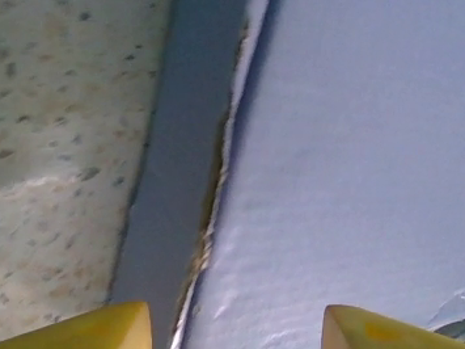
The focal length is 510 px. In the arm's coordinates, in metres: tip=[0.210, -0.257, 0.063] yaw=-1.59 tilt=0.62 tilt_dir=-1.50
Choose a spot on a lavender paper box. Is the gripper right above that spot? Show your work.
Lavender paper box: pixel (426, 131)
Spot straight below the gripper: (164, 256)
Gap right in the image ≈ 0.079 m
Gap up in the image ≈ 0.014 m
Image right, in the arm's axes = (cos(yaw), sin(yaw)) = (cos(-1.59), sin(-1.59)) = (-0.019, -1.000)
Image up, in the arm's axes = (-sin(yaw), cos(yaw)) = (1.000, -0.019)
Move = gap right × image right + gap up × image up = 0.079 × (-0.019, -1.000) + 0.014 × (1.000, -0.019) = (0.012, -0.079) m
Target = tip + move = (0.210, -0.257) + (0.012, -0.079) = (0.222, -0.336) m
Distance to move = √(0.012² + (-0.079)²) = 0.080 m
Lined up (within 0.02 m)? 0.080 ≥ 0.02, so no
